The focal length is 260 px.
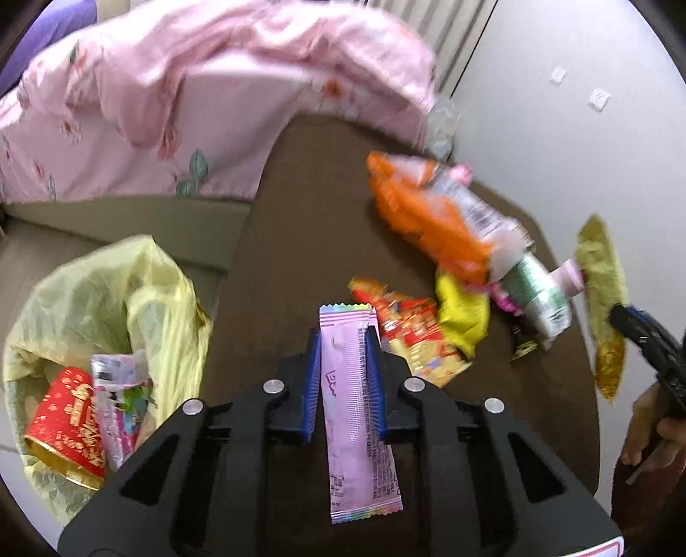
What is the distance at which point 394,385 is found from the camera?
0.264 ft

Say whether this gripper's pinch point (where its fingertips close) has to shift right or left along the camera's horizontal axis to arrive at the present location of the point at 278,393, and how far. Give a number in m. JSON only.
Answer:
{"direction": "left", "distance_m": 0.019}

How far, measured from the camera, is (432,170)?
0.25 meters

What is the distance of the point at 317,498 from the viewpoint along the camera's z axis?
0.341 ft

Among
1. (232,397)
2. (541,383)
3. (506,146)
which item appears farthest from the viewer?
(506,146)

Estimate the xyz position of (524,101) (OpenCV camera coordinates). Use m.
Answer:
(0.936, -0.874, 0.869)

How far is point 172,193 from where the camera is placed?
449 mm

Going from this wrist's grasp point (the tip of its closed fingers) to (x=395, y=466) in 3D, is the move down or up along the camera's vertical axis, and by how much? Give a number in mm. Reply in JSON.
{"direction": "down", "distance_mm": 83}

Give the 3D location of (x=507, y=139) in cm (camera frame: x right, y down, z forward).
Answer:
(87.5, -70.2, 104.2)

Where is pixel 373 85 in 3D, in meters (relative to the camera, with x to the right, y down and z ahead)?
(0.047, -0.263, 0.297)

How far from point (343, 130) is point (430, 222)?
0.21 meters

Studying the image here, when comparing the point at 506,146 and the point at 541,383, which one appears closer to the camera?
the point at 541,383

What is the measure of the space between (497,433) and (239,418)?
7.1 centimetres

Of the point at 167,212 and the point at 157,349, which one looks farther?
the point at 167,212

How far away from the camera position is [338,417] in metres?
0.10

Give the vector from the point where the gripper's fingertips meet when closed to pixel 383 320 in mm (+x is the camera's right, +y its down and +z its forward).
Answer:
(27, -7, 26)

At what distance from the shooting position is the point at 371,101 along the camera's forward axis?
12.82 inches

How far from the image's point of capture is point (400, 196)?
208 millimetres

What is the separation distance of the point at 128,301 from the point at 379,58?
381 millimetres

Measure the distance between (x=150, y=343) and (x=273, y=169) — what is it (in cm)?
18.7

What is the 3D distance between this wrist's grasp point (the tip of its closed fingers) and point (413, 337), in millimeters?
54

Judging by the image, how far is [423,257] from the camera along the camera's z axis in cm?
23.0

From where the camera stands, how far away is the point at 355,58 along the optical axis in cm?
26.1

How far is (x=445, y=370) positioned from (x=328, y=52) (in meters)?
0.40

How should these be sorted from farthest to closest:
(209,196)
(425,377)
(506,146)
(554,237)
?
(506,146)
(554,237)
(209,196)
(425,377)

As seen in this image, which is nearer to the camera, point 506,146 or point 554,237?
point 554,237

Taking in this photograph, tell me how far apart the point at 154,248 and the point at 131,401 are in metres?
0.11
